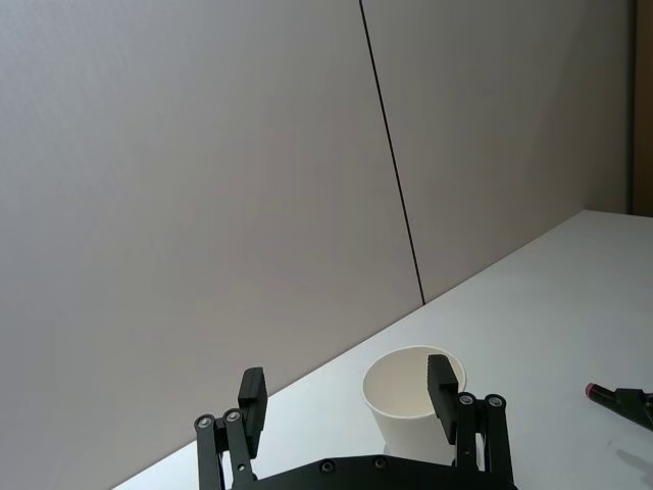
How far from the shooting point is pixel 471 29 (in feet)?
2.00

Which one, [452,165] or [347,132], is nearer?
[347,132]

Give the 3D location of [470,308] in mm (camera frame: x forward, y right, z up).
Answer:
(618, 219, -108)

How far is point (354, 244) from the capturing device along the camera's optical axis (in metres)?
0.58

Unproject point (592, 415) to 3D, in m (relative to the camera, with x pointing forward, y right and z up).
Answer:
(0.395, 0.262, -0.176)

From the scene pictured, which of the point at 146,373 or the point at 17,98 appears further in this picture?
the point at 146,373

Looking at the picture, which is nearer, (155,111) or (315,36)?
(155,111)

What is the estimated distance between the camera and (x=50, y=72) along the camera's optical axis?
1.241 ft

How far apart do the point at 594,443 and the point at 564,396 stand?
59 mm

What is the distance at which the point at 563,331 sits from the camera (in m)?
0.52

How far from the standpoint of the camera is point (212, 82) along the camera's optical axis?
0.45m

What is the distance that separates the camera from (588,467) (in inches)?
13.82

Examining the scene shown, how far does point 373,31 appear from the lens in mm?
532

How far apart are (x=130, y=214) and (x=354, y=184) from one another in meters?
0.29

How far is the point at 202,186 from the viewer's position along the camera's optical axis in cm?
46.7

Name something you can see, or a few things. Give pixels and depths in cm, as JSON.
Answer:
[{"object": "pen holder", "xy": [408, 403], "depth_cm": 38.0}]

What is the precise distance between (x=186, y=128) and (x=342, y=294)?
30.7 centimetres

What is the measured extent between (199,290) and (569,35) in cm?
76.2
